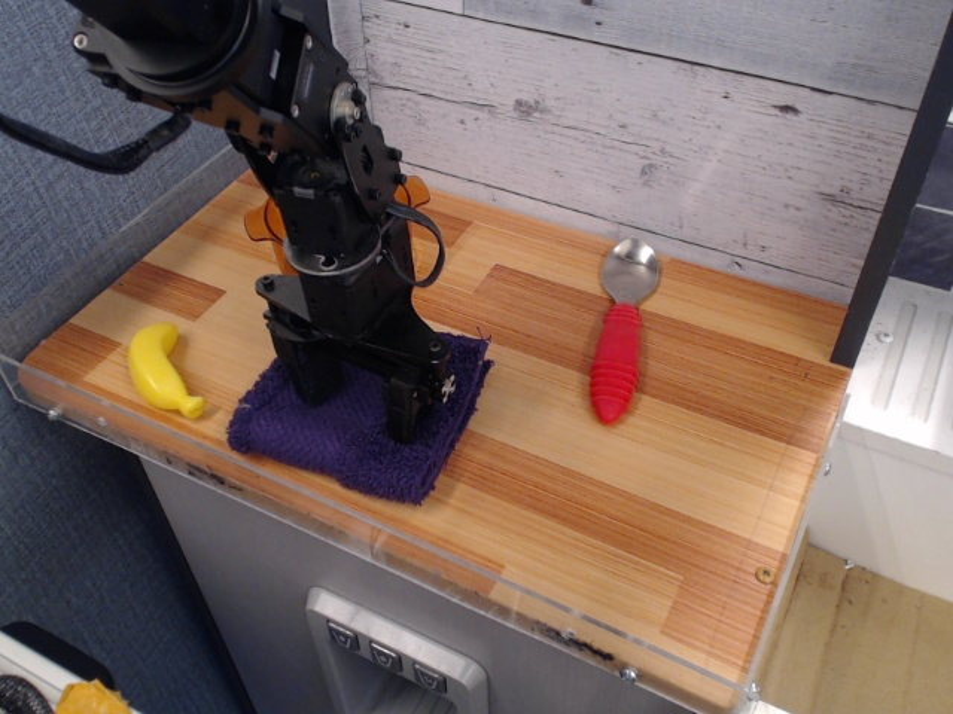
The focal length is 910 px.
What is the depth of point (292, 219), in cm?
34.9
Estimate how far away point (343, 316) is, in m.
0.382
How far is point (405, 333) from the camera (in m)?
0.392
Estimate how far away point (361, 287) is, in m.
0.373
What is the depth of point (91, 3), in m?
0.220
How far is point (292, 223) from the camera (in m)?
0.351
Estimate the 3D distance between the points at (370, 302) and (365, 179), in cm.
6.5
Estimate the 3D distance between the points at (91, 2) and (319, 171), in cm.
12.9
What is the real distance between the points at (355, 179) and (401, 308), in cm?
8.8
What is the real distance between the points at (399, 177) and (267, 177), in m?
0.052
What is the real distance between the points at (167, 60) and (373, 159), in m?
0.112
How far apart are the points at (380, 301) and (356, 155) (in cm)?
8.3
